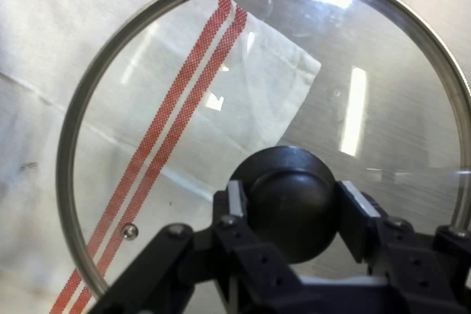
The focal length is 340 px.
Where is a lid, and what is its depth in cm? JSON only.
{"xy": [222, 79], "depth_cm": 25.3}
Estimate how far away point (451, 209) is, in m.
0.289
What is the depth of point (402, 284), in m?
0.088
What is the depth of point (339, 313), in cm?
8.4
